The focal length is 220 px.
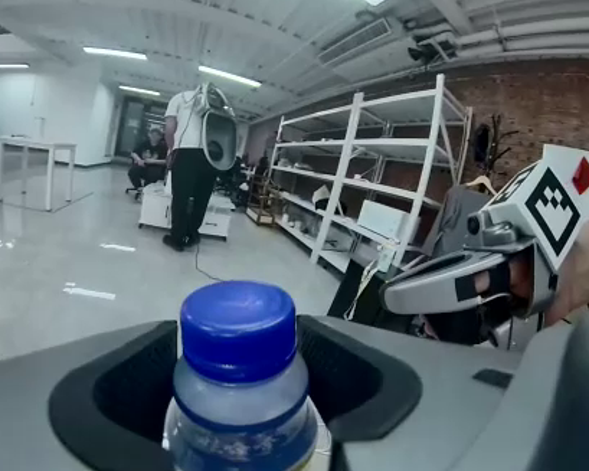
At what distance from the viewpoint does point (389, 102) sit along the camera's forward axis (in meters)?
1.910

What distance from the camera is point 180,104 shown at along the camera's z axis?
1.404 meters

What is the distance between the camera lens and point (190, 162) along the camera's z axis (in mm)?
1460

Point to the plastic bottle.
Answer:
[238,404]

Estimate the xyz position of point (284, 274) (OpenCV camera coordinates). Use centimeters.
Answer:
(-9.1, 37.9, 212.4)

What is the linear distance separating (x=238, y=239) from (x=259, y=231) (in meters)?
0.711

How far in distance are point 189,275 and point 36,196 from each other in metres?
2.525

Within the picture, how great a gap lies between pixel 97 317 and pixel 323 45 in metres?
3.929

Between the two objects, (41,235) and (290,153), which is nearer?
(41,235)

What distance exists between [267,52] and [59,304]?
13.922 ft

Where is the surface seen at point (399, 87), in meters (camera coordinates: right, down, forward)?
(1.461, -1.841, 2.439)

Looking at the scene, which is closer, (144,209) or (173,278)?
(173,278)

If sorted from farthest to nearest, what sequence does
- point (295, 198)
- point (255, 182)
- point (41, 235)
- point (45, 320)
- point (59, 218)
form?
point (255, 182)
point (295, 198)
point (59, 218)
point (41, 235)
point (45, 320)

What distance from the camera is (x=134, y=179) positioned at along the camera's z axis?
103.61 inches

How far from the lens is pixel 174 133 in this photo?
4.741 ft

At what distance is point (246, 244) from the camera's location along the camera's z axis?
259.5 centimetres

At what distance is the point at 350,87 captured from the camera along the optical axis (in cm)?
310.9

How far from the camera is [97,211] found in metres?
1.883
